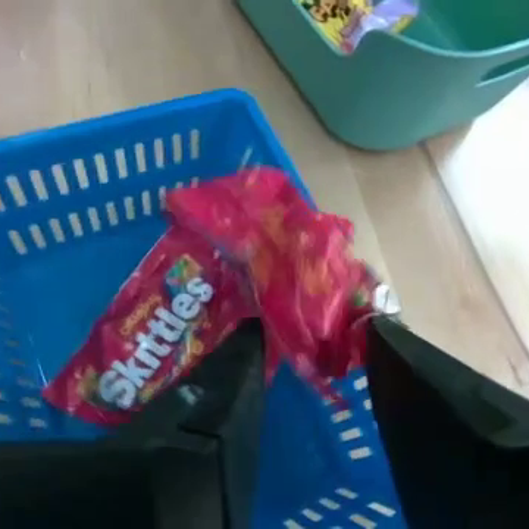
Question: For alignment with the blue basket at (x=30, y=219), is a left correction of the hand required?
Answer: yes

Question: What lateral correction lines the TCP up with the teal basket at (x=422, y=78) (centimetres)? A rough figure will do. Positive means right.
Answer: 4

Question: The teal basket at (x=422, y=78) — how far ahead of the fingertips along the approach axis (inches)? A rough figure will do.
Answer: 4

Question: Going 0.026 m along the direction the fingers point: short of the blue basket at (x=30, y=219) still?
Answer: yes

